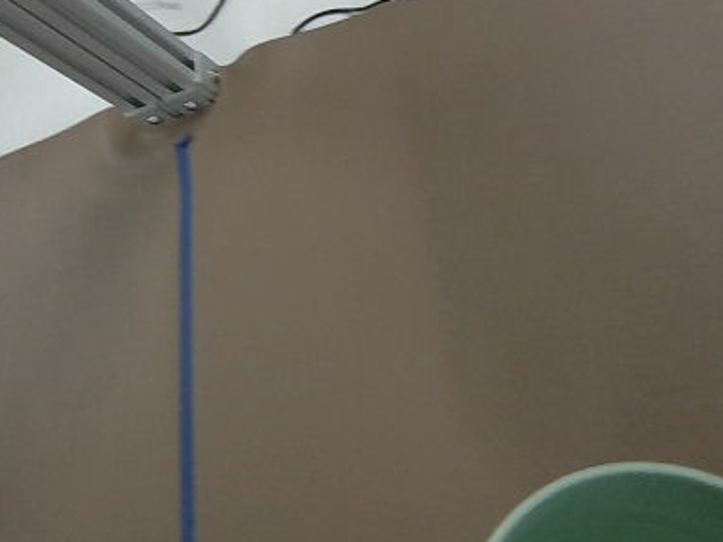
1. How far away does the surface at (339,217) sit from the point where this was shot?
Around 55.7 centimeters.
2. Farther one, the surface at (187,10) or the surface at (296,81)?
The surface at (187,10), by depth.
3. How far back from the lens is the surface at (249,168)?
The depth is 60.8 centimeters.
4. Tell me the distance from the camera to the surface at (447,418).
Maybe 48.4 centimeters.
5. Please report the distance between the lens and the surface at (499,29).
It's 52.8 centimeters away.
